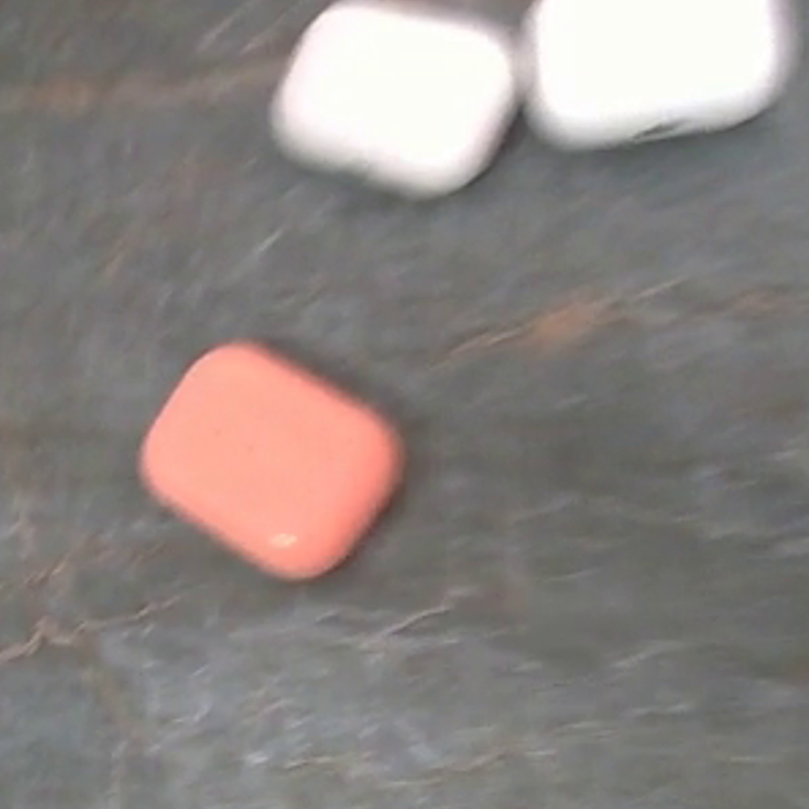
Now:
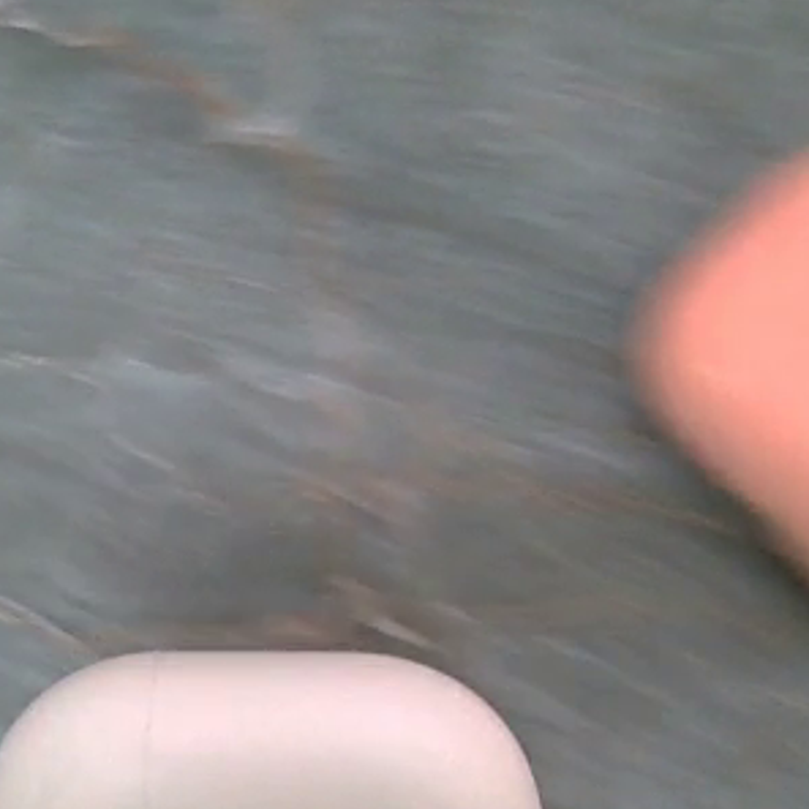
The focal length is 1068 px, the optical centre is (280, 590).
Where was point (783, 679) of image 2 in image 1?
[266, 620]
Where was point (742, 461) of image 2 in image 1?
[186, 509]
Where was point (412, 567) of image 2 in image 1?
[69, 606]
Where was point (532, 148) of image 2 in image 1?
[102, 390]
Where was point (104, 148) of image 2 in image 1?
out of view
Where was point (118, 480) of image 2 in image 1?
out of view
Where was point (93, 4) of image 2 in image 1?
out of view
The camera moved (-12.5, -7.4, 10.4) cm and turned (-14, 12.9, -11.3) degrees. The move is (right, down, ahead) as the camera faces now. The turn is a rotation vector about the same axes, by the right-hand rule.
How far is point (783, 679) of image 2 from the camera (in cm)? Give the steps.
Same point in image 1: (266, 620)
Lens distortion: small
With the camera's turn undone = (266, 620) rotated by (14, -12.9, 11.3) degrees = (38, 325)
Parallax in x = 38 - 783 = -745 px
Pixels from centre = 38 - 280 = -242 px
Depth = (focal length × move right - pixels from centre × move ahead) / parallax = (1068 × (-12.5) - (-242) × 10.4) / (-745) = (-13350 - (-2516.8)) / (-745) = -10833.2 / (-745) = 14.5 cm
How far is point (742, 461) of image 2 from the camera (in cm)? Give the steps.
Same point in image 1: (186, 509)
Lens distortion: small
With the camera's turn undone = (186, 509) rotated by (14, -12.9, 11.3) degrees = (-30, 182)
Parallax in x = -30 - 742 = -772 px
Pixels from centre = -30 - 280 = -310 px
Depth = (focal length × move right - pixels from centre × move ahead) / parallax = (1068 × (-12.5) - (-310) × 10.4) / (-772) = (-13350 - (-3224)) / (-772) = -10126 / (-772) = 13.1 cm
